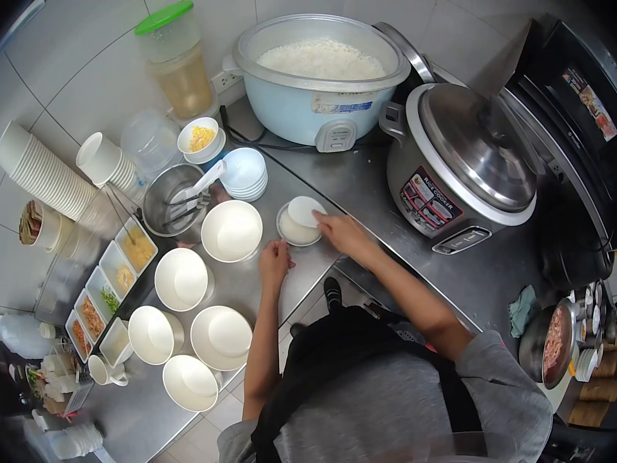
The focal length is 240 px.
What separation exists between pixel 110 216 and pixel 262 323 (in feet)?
1.52

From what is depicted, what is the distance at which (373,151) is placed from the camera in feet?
2.11

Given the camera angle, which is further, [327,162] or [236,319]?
[327,162]

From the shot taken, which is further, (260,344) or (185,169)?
(185,169)

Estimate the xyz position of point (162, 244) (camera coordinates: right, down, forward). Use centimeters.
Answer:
(-33.1, 2.8, 46.2)

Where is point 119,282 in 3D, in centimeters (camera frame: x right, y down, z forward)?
(-48.5, 12.7, 45.6)

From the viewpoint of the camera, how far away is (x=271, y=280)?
0.43m

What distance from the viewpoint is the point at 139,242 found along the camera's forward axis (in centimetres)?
47.6

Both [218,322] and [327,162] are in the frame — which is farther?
[327,162]

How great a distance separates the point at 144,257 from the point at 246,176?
12.36 inches

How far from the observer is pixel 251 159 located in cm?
51.6

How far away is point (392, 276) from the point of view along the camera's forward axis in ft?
1.21

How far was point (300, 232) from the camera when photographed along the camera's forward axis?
0.52 m

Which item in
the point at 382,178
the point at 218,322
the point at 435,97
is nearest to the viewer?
the point at 435,97

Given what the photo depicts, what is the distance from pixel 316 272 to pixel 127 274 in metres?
0.49

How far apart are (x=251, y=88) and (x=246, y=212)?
0.33m

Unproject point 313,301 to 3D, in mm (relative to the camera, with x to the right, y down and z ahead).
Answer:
(29, 399, 1317)

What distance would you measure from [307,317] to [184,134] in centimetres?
114.8

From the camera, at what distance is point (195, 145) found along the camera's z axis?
50.8 centimetres

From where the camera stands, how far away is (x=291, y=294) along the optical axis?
538mm

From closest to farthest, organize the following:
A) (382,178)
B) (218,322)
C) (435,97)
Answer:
(435,97) → (218,322) → (382,178)

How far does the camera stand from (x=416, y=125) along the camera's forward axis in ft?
1.24

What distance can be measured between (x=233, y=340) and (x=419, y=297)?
1.235ft
